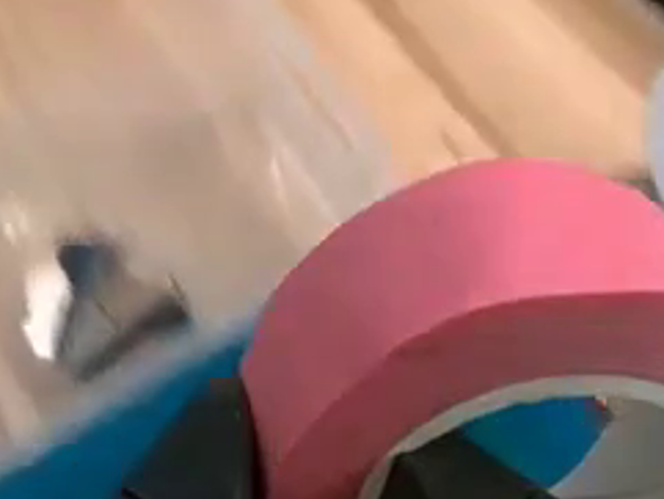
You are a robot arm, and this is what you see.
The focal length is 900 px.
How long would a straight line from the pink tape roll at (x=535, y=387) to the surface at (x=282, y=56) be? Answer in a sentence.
It's about 0.341 meters.
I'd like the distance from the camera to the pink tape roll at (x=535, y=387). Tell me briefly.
About 0.084 meters.
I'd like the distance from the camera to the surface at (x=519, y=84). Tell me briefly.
Close to 0.388 meters.
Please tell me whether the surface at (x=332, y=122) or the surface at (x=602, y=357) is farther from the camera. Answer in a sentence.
I'd go with the surface at (x=332, y=122).
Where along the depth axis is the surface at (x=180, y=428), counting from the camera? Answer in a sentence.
That's 0.088 meters.
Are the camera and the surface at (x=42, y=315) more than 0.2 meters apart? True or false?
True
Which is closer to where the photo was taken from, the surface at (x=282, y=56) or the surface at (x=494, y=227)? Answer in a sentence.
The surface at (x=494, y=227) is closest.
